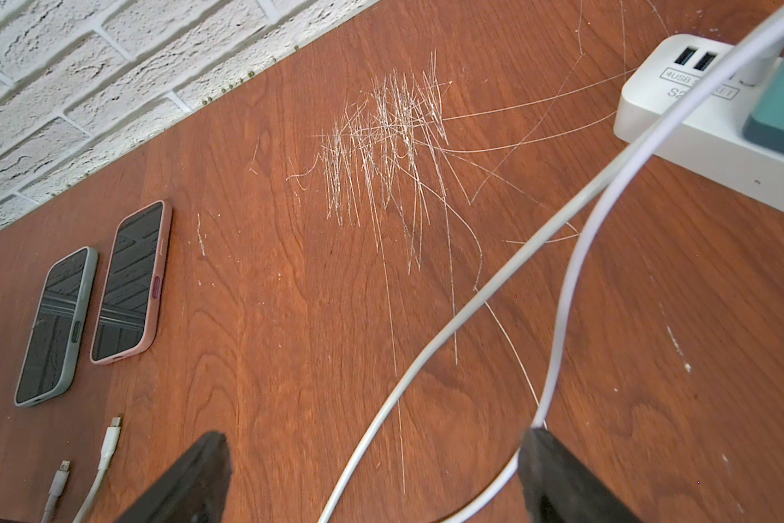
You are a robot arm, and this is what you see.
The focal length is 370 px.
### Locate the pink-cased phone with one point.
(129, 285)

